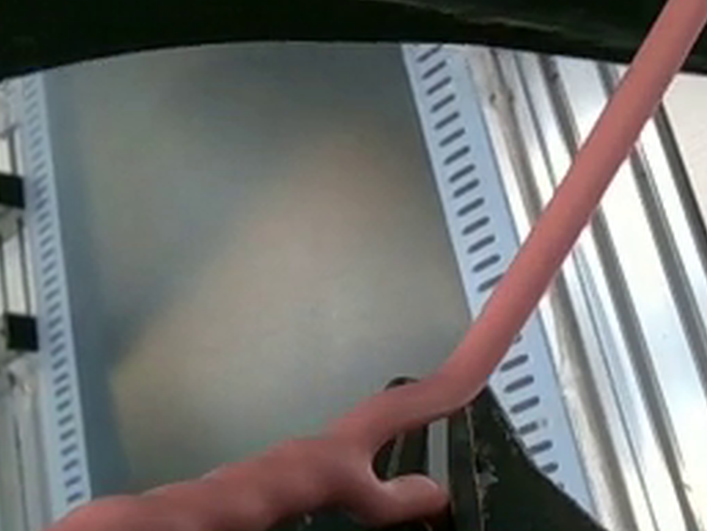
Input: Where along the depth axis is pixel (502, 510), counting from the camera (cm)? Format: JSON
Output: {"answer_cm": 9.5}
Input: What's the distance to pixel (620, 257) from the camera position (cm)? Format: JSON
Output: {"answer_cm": 50.3}
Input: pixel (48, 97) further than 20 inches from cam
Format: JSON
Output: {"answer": true}
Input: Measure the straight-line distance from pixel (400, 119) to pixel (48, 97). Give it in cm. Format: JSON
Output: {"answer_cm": 37.8}
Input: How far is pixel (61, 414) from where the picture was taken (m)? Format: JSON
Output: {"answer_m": 0.798}
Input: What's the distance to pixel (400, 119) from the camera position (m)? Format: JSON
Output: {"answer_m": 0.612}
